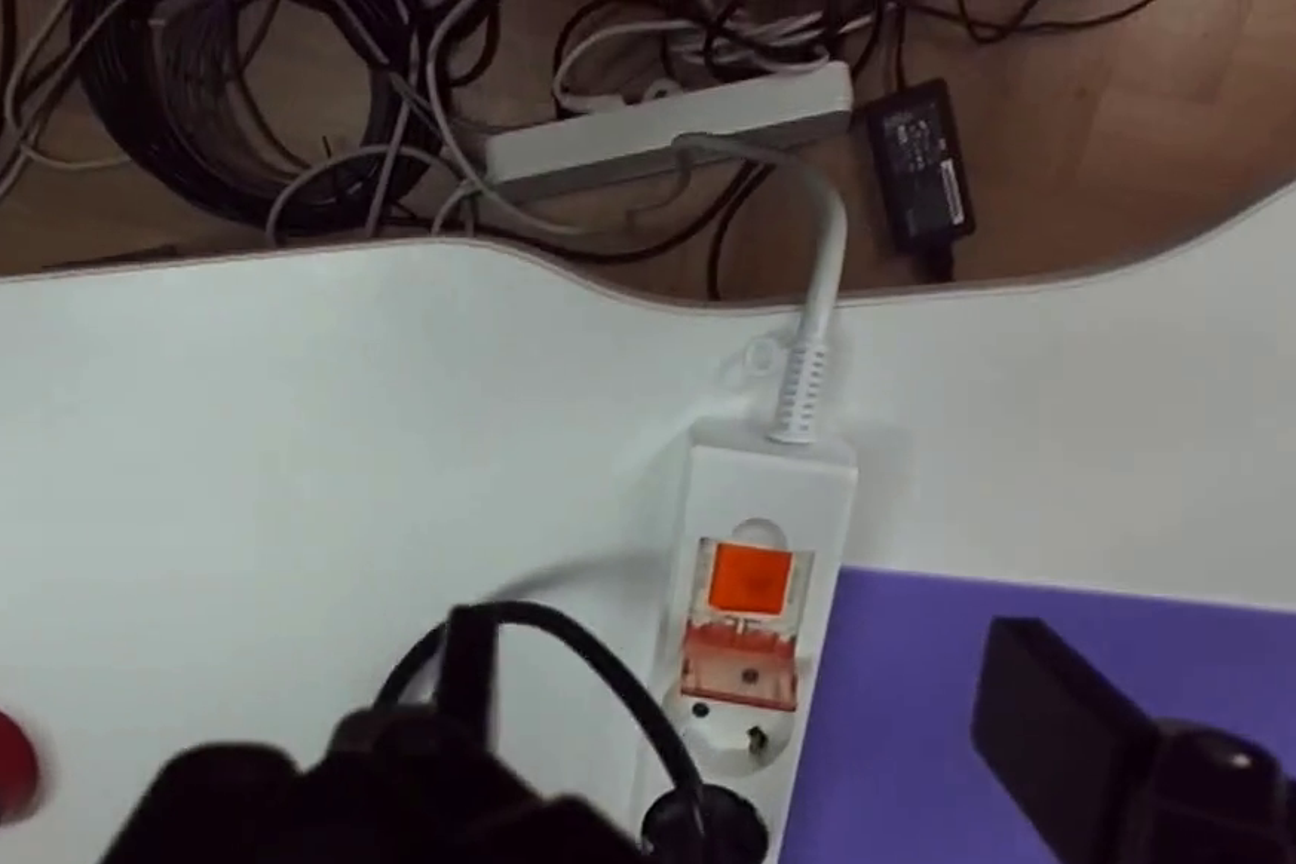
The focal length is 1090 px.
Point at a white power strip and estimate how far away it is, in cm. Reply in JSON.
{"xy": [576, 153], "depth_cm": 97.7}
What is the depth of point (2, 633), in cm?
40.0
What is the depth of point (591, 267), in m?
1.04
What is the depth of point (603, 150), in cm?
97.1
